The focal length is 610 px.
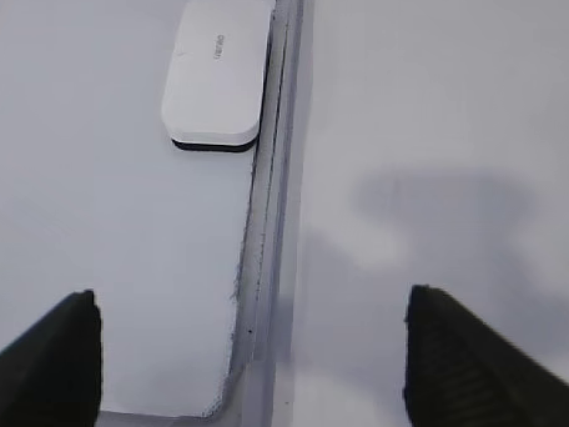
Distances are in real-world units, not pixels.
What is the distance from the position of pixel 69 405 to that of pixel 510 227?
1.059 ft

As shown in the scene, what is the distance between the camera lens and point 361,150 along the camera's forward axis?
1.332 ft

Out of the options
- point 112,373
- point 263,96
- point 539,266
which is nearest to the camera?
point 112,373

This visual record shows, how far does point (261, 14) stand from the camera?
0.420 metres

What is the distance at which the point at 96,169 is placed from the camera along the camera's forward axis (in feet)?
1.256

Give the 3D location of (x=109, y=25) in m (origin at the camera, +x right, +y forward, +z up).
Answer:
(-0.133, 0.459, 0.143)

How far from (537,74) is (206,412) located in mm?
327

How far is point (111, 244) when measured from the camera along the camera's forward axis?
0.352 metres

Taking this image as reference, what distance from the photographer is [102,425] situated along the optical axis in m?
0.293

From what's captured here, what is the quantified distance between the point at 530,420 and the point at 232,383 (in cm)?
24.0

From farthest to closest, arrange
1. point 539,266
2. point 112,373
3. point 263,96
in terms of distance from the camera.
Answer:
point 263,96
point 539,266
point 112,373

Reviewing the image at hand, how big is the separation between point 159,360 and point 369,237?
142mm

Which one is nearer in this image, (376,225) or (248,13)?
(376,225)

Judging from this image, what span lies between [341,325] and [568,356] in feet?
0.386

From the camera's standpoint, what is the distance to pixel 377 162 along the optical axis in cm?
40.0

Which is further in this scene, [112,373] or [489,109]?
[489,109]

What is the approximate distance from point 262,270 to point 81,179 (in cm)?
13.1

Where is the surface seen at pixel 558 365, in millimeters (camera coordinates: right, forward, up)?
(141, 328, -78)

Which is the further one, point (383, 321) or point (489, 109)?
point (489, 109)

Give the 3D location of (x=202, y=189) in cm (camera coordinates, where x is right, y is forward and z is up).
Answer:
(-5.0, 37.4, 1.5)

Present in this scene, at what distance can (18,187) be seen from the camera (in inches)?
14.71

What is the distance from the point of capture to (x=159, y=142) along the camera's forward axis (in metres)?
0.395

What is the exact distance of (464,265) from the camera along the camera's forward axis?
360 millimetres
